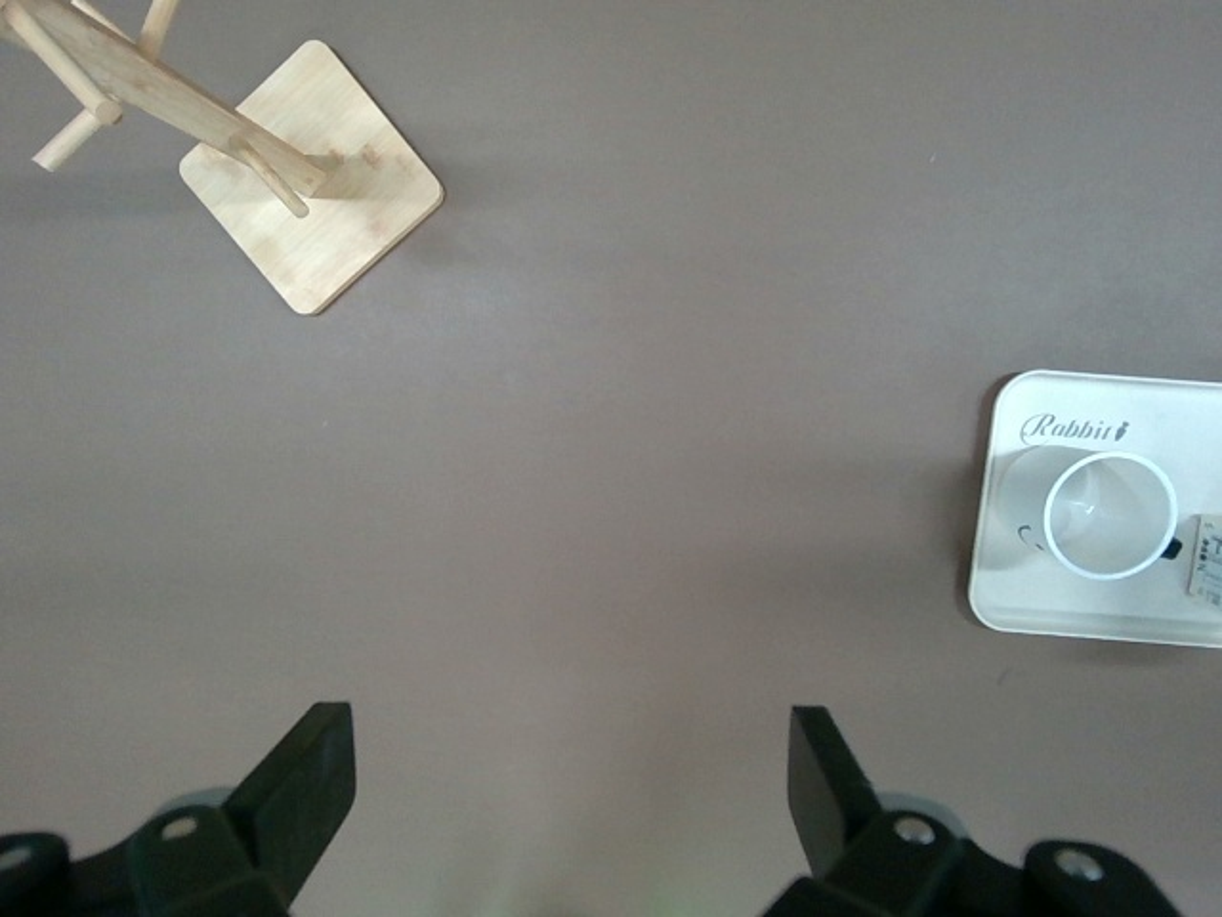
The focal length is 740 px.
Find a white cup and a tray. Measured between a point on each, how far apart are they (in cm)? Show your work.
White cup: pixel (1100, 511), depth ≈ 59.1 cm
Tray: pixel (1165, 421), depth ≈ 60.5 cm
Gap in the image plane ≈ 9.7 cm
Depth gap = 60.5 − 59.1 = 1.4 cm
Distance = √(gap in the image plane² + depth gap²) = √(9.7² + 1.4²) = 9.8 cm
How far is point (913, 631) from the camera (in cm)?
63.9
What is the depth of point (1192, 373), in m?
0.602
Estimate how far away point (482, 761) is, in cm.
66.9
